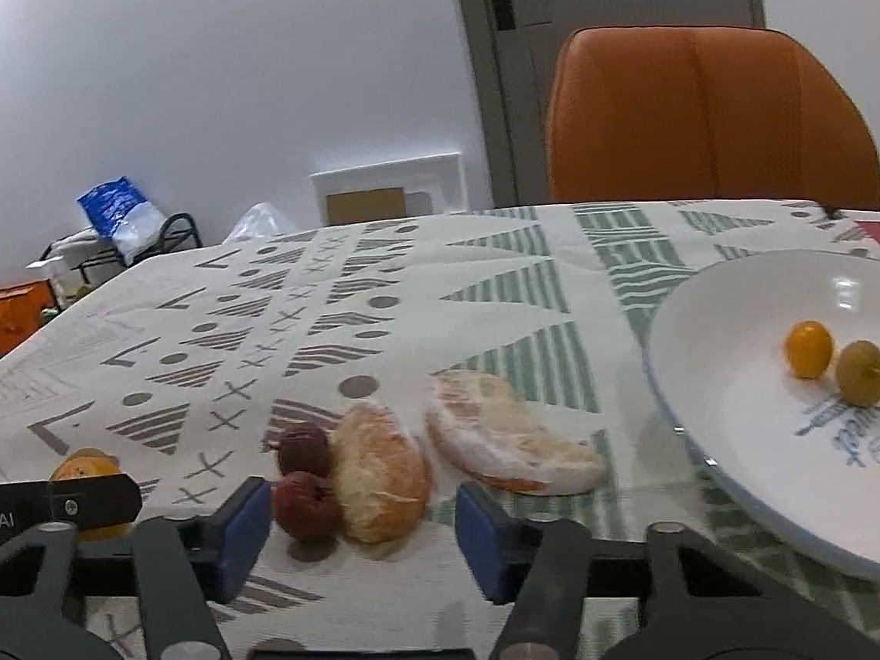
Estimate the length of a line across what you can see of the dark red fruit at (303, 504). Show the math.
Physical span ~ 2.6 cm
Edge pixels: (289, 475), (320, 540)
Apparent span = sqrt((320 - 289)**2 + (540 - 475)**2) = 72 px
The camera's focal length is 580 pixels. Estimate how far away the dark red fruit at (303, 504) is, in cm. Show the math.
Depth = focal length * physical span / apparent span = 580 * 2.6 / 72 = 20.9 cm
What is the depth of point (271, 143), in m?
1.746
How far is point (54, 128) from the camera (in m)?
1.884
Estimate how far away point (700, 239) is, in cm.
34.5
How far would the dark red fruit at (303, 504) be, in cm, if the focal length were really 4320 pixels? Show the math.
Depth = focal length * physical span / apparent span = 4320 * 2.6 / 72 = 156.0 cm
